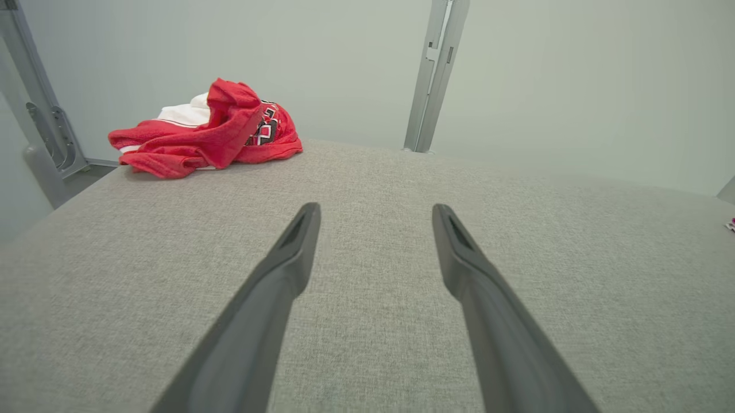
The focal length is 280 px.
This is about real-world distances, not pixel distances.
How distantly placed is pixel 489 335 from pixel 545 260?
9.73 inches

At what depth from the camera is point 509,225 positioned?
11.85 inches

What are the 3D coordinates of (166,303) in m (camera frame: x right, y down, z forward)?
(-0.139, 0.074, 0.190)

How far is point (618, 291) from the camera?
0.242 metres

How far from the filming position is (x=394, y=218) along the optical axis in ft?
0.943

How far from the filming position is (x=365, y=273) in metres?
0.228

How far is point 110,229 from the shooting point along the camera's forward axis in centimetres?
24.2

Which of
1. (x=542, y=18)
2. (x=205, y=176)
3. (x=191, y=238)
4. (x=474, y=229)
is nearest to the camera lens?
(x=191, y=238)

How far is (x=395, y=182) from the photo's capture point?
0.348 meters

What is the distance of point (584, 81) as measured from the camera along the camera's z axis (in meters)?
0.660

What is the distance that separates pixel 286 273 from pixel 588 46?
2.764 feet

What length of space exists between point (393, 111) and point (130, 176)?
567mm

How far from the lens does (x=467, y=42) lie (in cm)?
63.0

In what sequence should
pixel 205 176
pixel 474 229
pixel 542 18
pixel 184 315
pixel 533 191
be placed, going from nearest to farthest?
pixel 184 315, pixel 474 229, pixel 205 176, pixel 533 191, pixel 542 18

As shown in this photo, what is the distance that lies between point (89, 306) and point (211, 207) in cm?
11.8

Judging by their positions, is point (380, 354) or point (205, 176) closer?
point (380, 354)

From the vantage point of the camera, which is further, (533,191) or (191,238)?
(533,191)

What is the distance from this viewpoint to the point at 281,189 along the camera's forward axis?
1.019 ft

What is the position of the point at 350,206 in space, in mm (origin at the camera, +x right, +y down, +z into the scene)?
(-17, 11, 296)

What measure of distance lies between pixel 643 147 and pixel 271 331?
1054mm

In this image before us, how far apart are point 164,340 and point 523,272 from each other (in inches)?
10.97

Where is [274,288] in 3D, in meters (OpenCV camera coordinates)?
(-0.023, 0.023, 0.069)
